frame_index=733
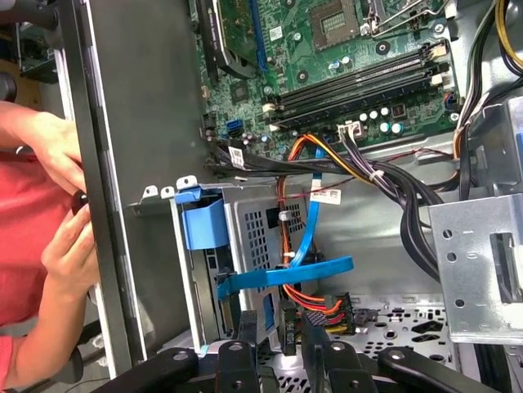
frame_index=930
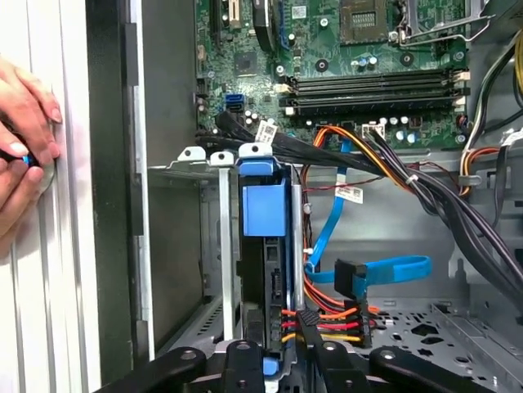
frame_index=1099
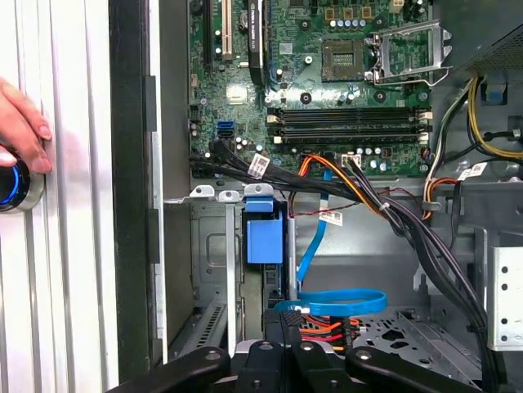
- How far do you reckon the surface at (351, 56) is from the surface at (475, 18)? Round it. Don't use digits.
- Eleven centimetres
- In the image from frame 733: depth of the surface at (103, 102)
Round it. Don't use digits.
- Twenty-three centimetres
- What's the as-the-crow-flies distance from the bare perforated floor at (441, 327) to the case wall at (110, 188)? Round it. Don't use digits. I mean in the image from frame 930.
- Twenty-seven centimetres
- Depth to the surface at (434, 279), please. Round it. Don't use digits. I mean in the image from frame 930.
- Thirty-one centimetres
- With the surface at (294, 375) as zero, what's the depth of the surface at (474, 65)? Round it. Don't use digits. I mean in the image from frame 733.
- Five centimetres
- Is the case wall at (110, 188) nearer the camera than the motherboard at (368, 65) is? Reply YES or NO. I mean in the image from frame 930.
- YES
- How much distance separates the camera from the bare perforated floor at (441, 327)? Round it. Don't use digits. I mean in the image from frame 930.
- Twenty-six centimetres
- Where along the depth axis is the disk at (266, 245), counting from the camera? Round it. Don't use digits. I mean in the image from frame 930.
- Seventeen centimetres
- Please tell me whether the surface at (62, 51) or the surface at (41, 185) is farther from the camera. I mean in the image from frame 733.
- The surface at (41, 185)
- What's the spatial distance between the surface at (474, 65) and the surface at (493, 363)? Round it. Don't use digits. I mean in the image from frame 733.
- Twenty-one centimetres
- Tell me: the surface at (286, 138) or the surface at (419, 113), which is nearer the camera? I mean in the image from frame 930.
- The surface at (286, 138)
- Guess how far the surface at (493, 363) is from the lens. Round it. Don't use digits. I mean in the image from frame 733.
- Fifteen centimetres
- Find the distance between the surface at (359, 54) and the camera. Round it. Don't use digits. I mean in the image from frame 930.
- Twenty-nine centimetres
